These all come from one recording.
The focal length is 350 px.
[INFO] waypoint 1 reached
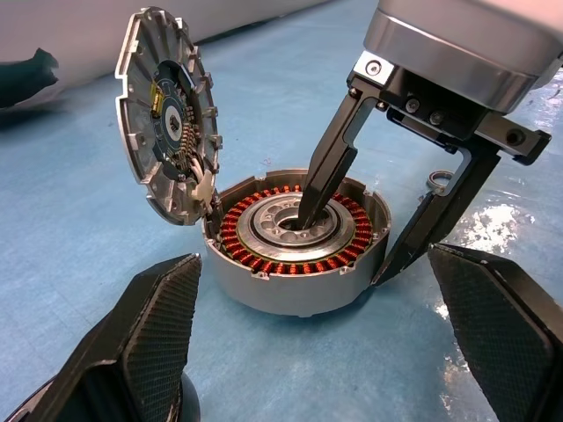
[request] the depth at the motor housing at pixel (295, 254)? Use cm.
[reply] Around 16.5 cm.
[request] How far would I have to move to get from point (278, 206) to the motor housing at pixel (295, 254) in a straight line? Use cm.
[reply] My estimate is 3.8 cm.
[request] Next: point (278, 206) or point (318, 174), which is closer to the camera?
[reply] Point (318, 174) is closer.
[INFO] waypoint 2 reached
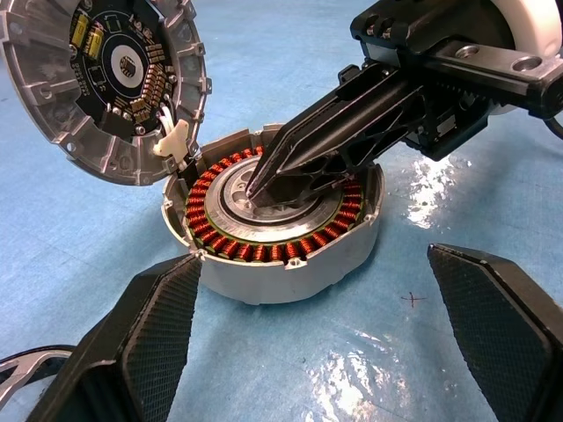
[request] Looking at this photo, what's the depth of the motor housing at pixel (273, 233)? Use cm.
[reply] 13.5 cm.
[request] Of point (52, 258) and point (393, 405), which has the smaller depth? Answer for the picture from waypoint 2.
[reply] point (393, 405)
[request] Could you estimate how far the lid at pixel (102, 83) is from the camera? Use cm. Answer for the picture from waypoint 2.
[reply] Somewhere near 12.1 cm.
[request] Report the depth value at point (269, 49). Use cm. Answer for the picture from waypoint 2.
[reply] It's roughly 35.1 cm from the lens.
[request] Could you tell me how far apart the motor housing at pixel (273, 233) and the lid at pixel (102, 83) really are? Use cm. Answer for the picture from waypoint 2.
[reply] Just about 8.3 cm.
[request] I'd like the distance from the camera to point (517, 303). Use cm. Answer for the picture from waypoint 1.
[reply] Close to 6.8 cm.
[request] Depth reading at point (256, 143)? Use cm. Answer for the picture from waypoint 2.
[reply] That's 18.6 cm.
